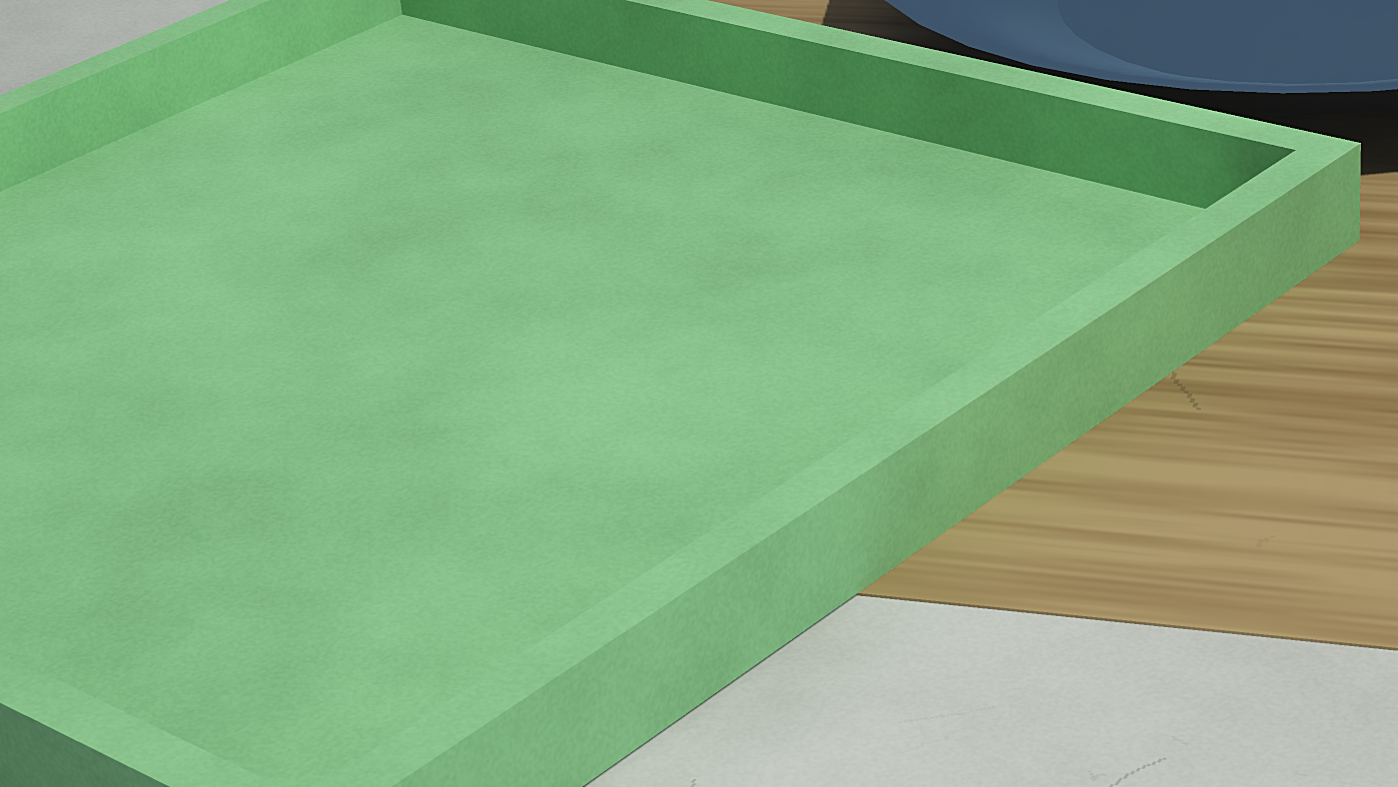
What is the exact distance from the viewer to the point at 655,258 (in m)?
0.526

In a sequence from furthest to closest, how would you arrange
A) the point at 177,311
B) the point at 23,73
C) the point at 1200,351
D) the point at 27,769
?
the point at 23,73, the point at 177,311, the point at 1200,351, the point at 27,769

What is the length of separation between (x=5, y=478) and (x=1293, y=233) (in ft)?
0.679

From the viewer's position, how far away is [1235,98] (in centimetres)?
56.0

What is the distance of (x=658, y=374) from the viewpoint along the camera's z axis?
0.487 m

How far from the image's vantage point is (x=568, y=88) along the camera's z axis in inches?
23.60

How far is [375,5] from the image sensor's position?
639 millimetres

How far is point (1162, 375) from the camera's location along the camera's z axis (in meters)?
0.477

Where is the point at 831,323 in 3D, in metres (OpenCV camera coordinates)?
(0.021, -0.011, 0.498)

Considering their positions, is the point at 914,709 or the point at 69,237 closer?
the point at 914,709

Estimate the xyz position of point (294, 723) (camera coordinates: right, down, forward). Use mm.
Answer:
(-53, 43, 405)

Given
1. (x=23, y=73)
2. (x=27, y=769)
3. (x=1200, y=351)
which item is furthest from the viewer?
(x=23, y=73)

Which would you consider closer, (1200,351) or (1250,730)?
(1250,730)

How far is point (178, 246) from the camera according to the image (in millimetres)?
548

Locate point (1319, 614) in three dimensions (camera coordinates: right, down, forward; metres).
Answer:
(0.083, 0.030, 0.413)

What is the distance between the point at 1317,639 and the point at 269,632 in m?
0.142

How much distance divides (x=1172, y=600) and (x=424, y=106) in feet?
0.751

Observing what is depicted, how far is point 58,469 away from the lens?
475 millimetres

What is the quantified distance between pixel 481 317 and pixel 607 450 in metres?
0.055

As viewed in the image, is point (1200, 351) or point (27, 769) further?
point (1200, 351)

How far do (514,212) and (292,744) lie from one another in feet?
0.550

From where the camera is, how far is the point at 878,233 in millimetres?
527

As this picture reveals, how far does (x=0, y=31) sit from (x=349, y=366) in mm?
207
